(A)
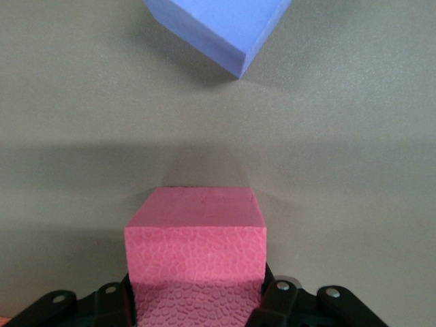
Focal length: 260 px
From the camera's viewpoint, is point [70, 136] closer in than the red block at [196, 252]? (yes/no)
No.
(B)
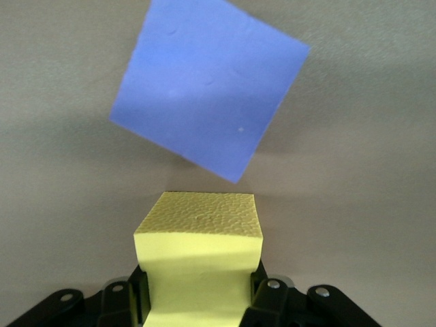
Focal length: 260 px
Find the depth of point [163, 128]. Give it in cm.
Around 10.5 centimetres.
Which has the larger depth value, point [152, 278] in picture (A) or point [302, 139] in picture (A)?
Point [302, 139] in picture (A).
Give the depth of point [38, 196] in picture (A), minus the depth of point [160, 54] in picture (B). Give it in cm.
7.6 centimetres.
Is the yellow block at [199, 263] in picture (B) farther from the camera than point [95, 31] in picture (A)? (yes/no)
No.
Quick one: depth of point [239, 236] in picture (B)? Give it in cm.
Around 11.4 centimetres.
